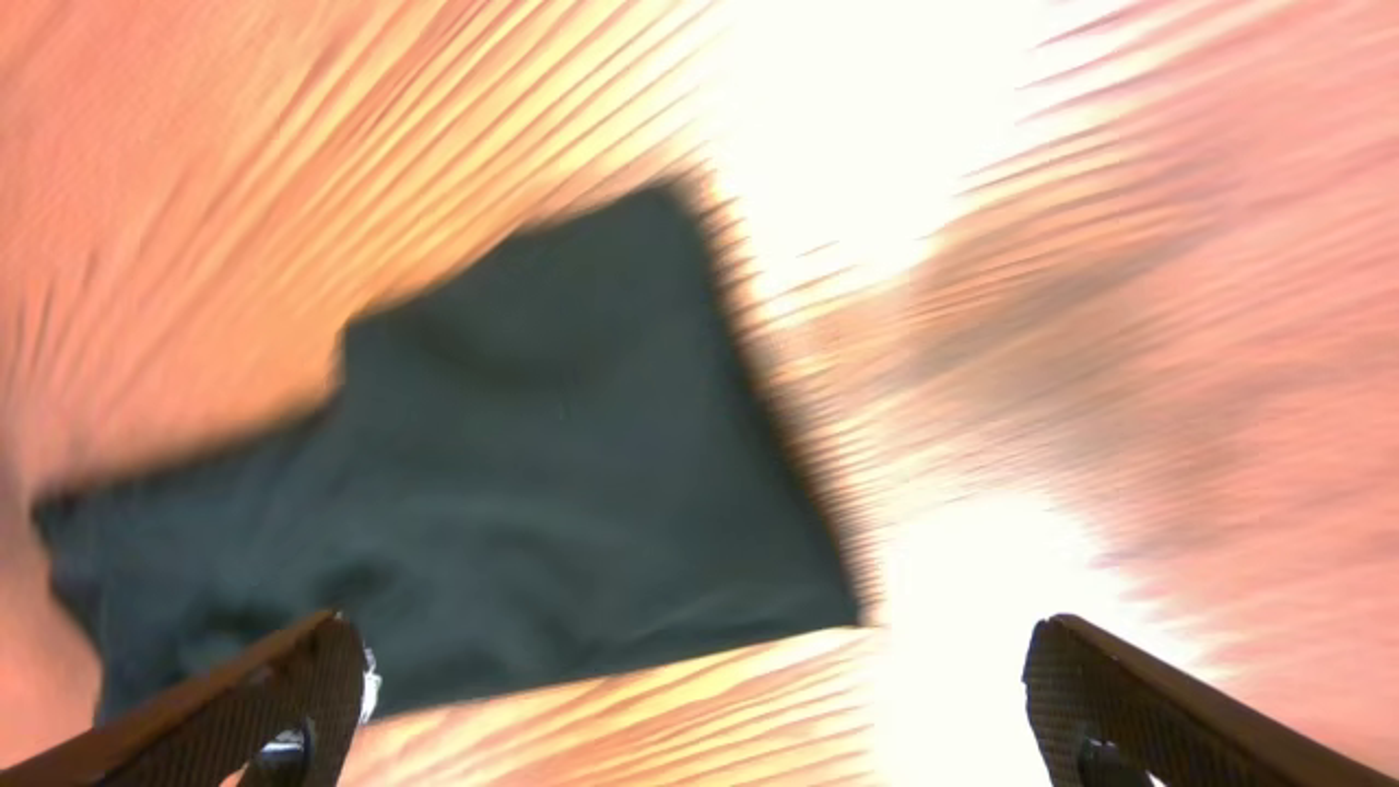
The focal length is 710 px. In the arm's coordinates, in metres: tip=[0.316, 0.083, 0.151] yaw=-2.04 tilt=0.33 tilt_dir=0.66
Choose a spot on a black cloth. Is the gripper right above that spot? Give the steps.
Black cloth: pixel (532, 499)
Spot straight below the gripper: (835, 365)
Offset right in the picture ≈ -0.115 m
Offset up in the picture ≈ -0.063 m
Picture right, in the arm's axes = (cos(yaw), sin(yaw)) = (cos(-2.04), sin(-2.04)) = (-0.452, -0.892)
Picture up, in the arm's axes = (-sin(yaw), cos(yaw)) = (0.892, -0.452)
Move = offset right × picture right + offset up × picture up = -0.115 × (-0.452, -0.892) + (-0.063) × (0.892, -0.452) = (-0.004, 0.131) m
Goal = tip + move = (0.316, 0.083) + (-0.004, 0.131) = (0.312, 0.214) m
Distance to move = √((-0.004)² + 0.131²) = 0.131 m
Lined up (within 0.02 m)? 0.131 ≥ 0.02, so no
